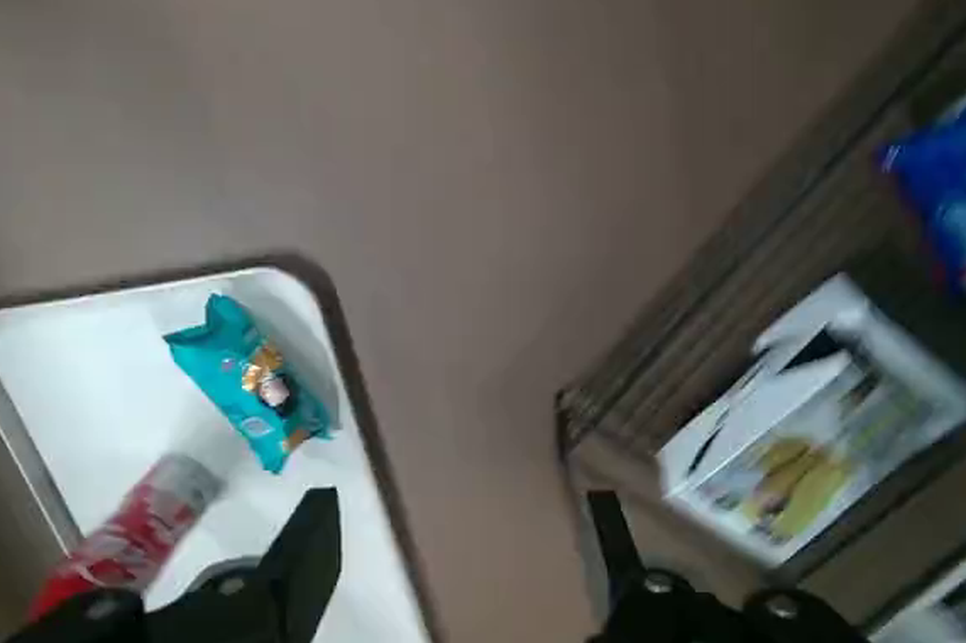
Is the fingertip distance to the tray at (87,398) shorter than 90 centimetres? yes
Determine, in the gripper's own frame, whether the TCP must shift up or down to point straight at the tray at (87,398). down
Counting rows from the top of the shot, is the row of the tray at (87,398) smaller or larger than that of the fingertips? smaller
